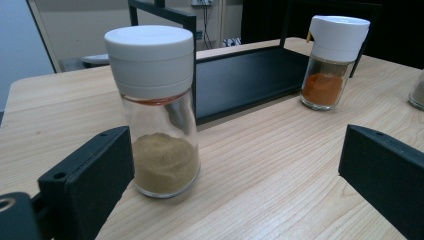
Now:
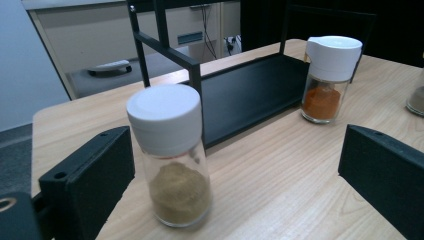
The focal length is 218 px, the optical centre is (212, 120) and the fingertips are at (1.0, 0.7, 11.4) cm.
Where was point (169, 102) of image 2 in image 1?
[156, 35]
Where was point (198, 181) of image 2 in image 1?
[185, 149]
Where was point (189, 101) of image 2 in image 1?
[180, 35]
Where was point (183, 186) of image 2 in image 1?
[167, 152]
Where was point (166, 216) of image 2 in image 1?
[145, 183]
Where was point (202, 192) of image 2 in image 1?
[188, 160]
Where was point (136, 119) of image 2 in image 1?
[114, 44]
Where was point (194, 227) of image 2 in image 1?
[177, 200]
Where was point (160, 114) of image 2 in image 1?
[144, 42]
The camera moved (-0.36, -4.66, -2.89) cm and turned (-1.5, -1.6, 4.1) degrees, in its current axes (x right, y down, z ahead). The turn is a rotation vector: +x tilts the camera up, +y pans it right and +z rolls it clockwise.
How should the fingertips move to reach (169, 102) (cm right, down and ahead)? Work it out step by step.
Match in image 1: (156, 35)
Lens distortion: small
Without the rotation = (156, 35) rotated by (1.5, 1.6, -4.1) degrees = (156, 33)
Disparity in y = 33 - 102 = -69 px
Pixels from centre = 33 - 120 = -87 px
Depth = (focal length · move down - pixels from centre · move ahead) / disparity = (218 · (-4.66) - (-87) · (-2.89)) / (-69) = (-1015.88 - 251.43) / (-69) = -1267.31 / (-69) = 18.4 cm
Right of the camera = (x - centre x) · depth / focal length = (169 - 212) · 18.4 / 218 = -3.6 cm
Down from the camera = (y - centre y) · depth / focal length = (102 - 120) · 18.4 / 218 = -1.5 cm
From the fingertips = (right, down, depth) - fingertips = (-3.6, -1.5, 18.4) - (1.0, 0.7, 11.4) = (-4.6, -2.2, 7.0) cm
Between the fingers? no
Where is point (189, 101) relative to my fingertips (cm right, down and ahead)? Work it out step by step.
Match in image 1: (180, 35)
Lens distortion: small
Without the rotation = (180, 35) rotated by (1.5, 1.6, -4.1) degrees = (180, 31)
Disparity in y = 31 - 101 = -70 px
Pixels from centre = 31 - 120 = -89 px
Depth = (focal length · move down - pixels from centre · move ahead) / disparity = (218 · (-4.66) - (-89) · (-2.89)) / (-70) = (-1015.88 - 257.21) / (-70) = -1273.09 / (-70) = 18.2 cm
Right of the camera = (x - centre x) · depth / focal length = (189 - 212) · 18.2 / 218 = -1.9 cm
Down from the camera = (y - centre y) · depth / focal length = (101 - 120) · 18.2 / 218 = -1.6 cm
From the fingertips = (right, down, depth) - fingertips = (-1.9, -1.6, 18.2) - (1.0, 0.7, 11.4) = (-2.9, -2.3, 6.8) cm
Between the fingers? no
